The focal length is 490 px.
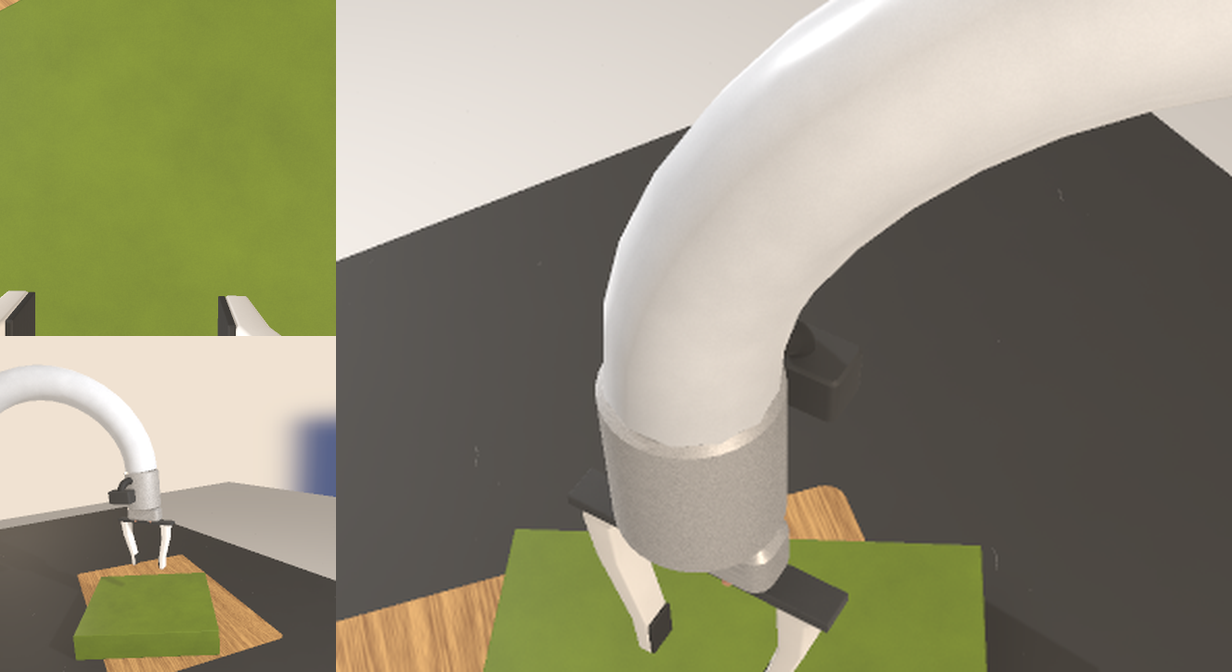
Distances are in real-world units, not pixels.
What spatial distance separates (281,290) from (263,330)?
10.5cm

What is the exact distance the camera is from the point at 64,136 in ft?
0.699

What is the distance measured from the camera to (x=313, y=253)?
21.8cm

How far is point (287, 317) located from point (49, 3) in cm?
17.3

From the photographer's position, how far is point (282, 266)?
0.218m

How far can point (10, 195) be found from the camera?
216mm

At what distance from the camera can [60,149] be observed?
21.4cm

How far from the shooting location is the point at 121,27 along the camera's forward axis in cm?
20.9

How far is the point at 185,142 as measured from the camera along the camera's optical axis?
0.213 metres

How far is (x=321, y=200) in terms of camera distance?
216mm

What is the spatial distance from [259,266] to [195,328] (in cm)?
4.0

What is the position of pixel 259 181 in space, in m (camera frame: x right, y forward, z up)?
(0.040, 0.215, -0.006)

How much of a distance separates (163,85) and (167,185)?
4.4 cm

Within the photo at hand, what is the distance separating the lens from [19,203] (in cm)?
21.6

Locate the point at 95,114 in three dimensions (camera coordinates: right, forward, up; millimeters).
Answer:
(-32, 212, 23)

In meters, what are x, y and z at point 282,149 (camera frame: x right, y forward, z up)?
(0.050, 0.214, 0.008)
